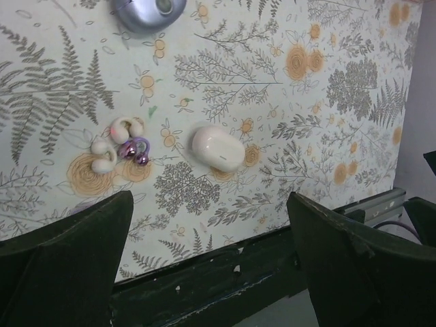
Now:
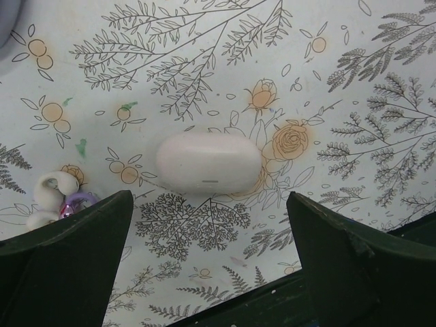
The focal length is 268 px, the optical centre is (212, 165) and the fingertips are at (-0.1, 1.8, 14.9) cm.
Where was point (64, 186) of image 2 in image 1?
[139, 129]
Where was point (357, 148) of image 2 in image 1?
[274, 172]
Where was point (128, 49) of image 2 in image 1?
[201, 71]
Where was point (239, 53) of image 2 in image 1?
[245, 100]
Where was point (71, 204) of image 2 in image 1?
[137, 143]
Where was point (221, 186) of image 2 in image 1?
[225, 163]
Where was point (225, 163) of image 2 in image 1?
[232, 150]
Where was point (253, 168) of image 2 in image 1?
[241, 159]
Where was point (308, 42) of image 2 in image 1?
[270, 110]
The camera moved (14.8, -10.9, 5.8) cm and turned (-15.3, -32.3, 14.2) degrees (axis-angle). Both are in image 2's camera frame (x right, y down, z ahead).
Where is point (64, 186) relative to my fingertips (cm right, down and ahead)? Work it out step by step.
Same point in image 1: (139, 129)
Lens distortion: small
Without the rotation = (139, 129) rotated by (15.3, 32.3, -14.2) degrees = (277, 52)
Shift in x = 277 - 64 = 213 px
Pixels from centre = 277 - 212 = 65 px
Depth = (focal length * move right - pixels from centre * move ahead) / shift = (268 * 14.8 - 65 * 5.8) / 213 = (3966.4 - 377) / 213 = 3589.4 / 213 = 16.9 cm
Right of the camera = (x - centre x) * depth / focal length = (64 - 212) * 16.9 / 268 = -9.3 cm
Down from the camera = (y - centre y) * depth / focal length = (186 - 165) * 16.9 / 268 = 1.3 cm
Offset = (right, down, depth) - fingertips = (-9.3, 1.3, 16.9) - (-0.1, 1.8, 14.9) = (-9.2, -0.5, 2.0) cm
Between the fingers? no
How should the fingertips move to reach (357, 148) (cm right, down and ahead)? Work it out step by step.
Same point in image 1: (274, 172)
Lens distortion: small
Without the rotation = (274, 172) rotated by (15.3, 32.3, -14.2) degrees = (479, 38)
Shift in x = 479 - 357 = 122 px
Pixels from centre = 479 - 212 = 267 px
Depth = (focal length * move right - pixels from centre * move ahead) / shift = (268 * 14.8 - 267 * 5.8) / 122 = (3966.4 - 1548.6) / 122 = 2417.8 / 122 = 19.8 cm
Right of the camera = (x - centre x) * depth / focal length = (357 - 212) * 19.8 / 268 = 10.7 cm
Down from the camera = (y - centre y) * depth / focal length = (148 - 165) * 19.8 / 268 = -1.3 cm
Offset = (right, down, depth) - fingertips = (10.7, -1.3, 19.8) - (-0.1, 1.8, 14.9) = (10.8, -3.1, 4.9) cm
Between the fingers? no
